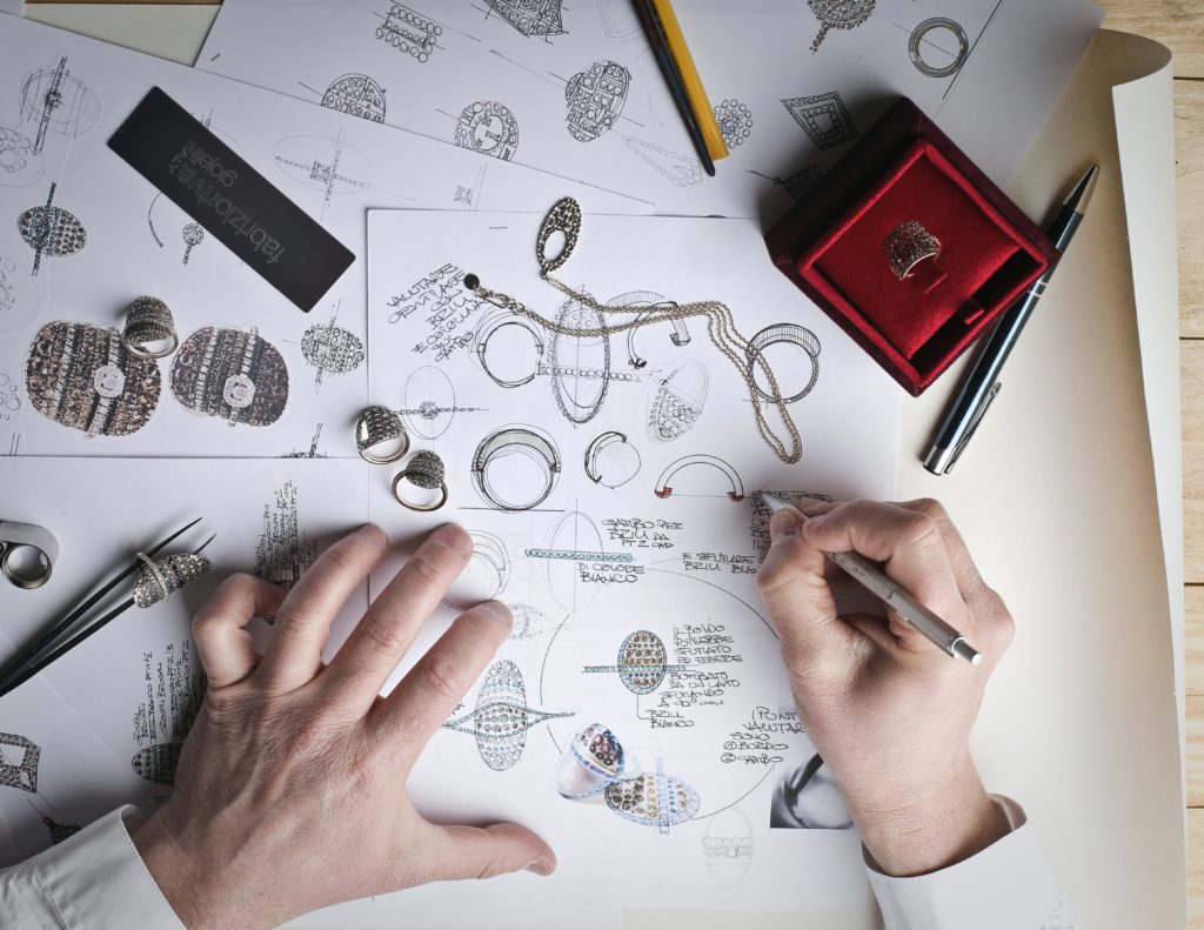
Please report the distance between the lens and the black plastic nameplate.
A) 18.5 cm B) 39.9 cm C) 185.3 cm D) 86.0 cm
B)
Depth estimate for the black pen located at column 1003, row 343, please.
A) 40.1 cm B) 24.5 cm
A)
How far does the camera sit from the red velvet jewelry box?
A) 260.5 cm B) 38.1 cm C) 137.3 cm D) 72.4 cm
B)
